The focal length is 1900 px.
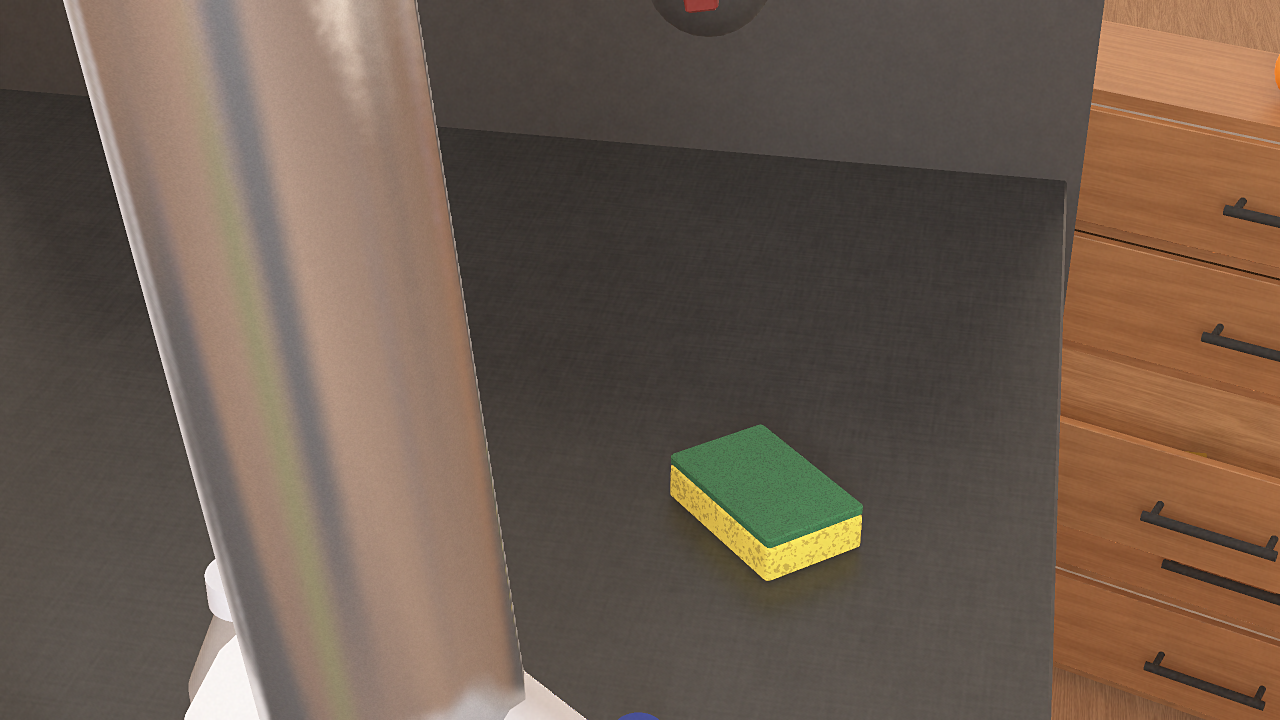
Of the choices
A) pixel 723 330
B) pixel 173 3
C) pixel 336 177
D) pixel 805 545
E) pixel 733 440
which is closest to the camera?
pixel 173 3

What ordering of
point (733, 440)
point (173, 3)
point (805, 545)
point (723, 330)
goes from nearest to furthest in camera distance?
1. point (173, 3)
2. point (805, 545)
3. point (733, 440)
4. point (723, 330)

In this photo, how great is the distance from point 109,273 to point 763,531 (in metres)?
0.553

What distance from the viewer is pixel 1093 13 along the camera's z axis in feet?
4.532

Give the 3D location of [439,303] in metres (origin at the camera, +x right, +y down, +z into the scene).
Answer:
(-0.049, -0.014, 0.469)

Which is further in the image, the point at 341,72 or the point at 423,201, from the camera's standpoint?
the point at 423,201

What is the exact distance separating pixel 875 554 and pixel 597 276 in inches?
14.12

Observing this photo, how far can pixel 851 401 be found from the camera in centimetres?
117.2

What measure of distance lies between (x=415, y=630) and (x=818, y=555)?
1.780ft

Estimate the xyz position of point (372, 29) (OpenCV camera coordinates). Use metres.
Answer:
(-0.059, -0.073, 0.420)

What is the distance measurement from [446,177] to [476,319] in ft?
0.740

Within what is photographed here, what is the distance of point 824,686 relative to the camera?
0.941m

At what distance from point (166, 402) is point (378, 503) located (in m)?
0.726

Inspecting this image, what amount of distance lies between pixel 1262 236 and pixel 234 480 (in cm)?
163.8

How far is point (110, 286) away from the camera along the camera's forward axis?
129.9 cm

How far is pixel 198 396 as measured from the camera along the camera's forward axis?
18.38 inches

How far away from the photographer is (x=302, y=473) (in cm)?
47.0

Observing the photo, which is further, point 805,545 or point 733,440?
point 733,440

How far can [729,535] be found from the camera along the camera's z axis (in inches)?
40.66

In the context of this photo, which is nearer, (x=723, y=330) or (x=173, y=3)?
(x=173, y=3)

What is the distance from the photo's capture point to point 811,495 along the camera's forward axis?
103.4cm

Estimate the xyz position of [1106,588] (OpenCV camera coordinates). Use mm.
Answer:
(546, 267, 2229)

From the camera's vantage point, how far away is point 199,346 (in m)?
0.455
